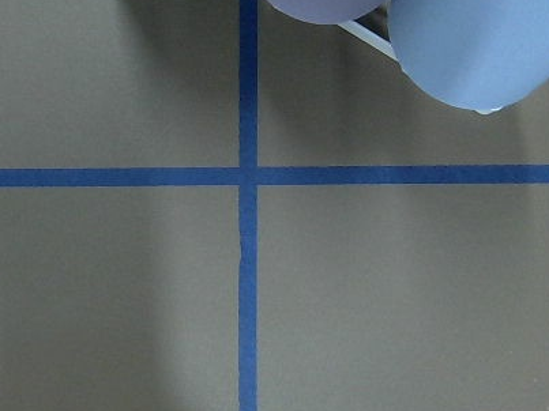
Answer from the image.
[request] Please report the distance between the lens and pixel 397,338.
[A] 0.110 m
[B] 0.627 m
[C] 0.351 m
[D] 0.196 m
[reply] C
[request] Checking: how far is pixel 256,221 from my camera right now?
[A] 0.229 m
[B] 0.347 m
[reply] B
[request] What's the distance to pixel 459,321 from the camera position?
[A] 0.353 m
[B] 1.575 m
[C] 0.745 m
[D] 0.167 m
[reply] A
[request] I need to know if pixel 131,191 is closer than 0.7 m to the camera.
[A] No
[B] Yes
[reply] B
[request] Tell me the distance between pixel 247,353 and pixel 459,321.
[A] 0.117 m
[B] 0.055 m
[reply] A
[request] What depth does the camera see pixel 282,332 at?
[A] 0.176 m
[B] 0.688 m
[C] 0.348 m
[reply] C
